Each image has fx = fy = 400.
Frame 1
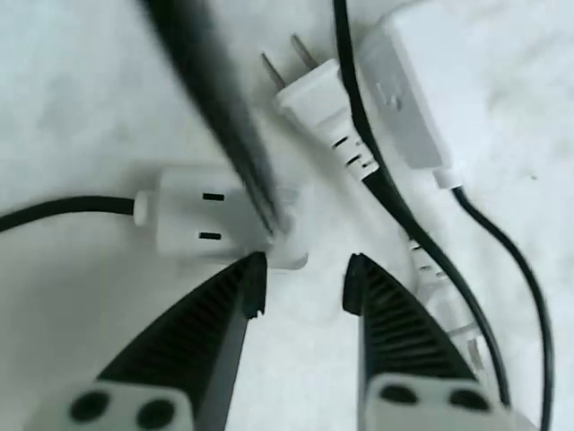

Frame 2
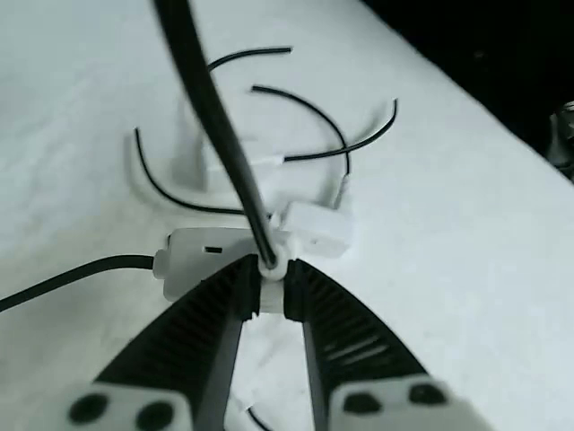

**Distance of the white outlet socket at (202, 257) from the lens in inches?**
Roughly 5.9 inches

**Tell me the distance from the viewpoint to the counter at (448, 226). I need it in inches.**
Roughly 12.1 inches

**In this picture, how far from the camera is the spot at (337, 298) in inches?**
Roughly 4.4 inches

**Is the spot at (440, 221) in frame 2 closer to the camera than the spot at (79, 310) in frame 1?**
Nope

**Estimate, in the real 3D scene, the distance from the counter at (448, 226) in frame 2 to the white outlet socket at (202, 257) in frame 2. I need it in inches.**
Roughly 8.6 inches

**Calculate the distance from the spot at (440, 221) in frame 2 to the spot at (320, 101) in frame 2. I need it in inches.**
Roughly 5.3 inches

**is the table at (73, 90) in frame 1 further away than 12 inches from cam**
Nope

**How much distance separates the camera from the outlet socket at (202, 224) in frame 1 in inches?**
Roughly 5.4 inches

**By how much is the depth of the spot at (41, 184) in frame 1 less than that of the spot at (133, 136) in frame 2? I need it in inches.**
5.7 inches

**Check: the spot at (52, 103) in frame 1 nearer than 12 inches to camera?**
Yep

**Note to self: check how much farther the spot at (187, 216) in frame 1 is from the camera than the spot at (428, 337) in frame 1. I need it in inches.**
Roughly 1.7 inches

